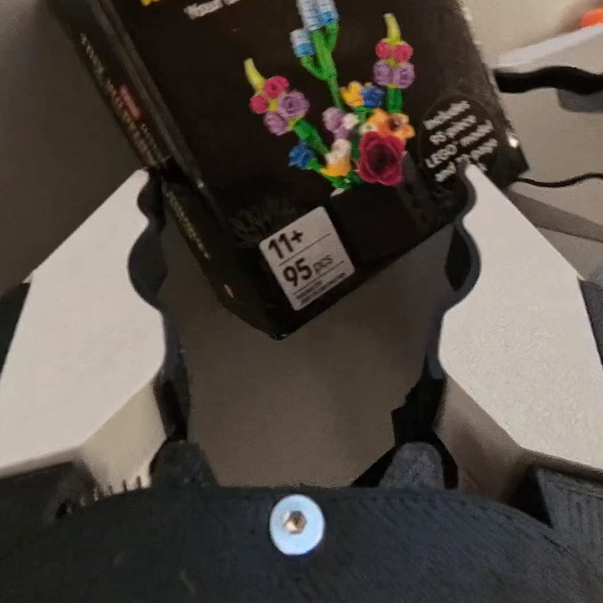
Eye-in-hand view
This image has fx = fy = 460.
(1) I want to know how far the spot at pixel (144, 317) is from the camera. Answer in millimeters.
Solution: 83
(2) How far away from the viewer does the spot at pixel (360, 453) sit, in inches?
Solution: 9.2
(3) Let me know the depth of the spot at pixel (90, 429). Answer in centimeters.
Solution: 6.9
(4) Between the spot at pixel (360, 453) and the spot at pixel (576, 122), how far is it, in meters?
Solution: 0.241
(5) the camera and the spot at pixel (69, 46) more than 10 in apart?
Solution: No.
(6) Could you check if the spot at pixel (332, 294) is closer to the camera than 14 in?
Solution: Yes.
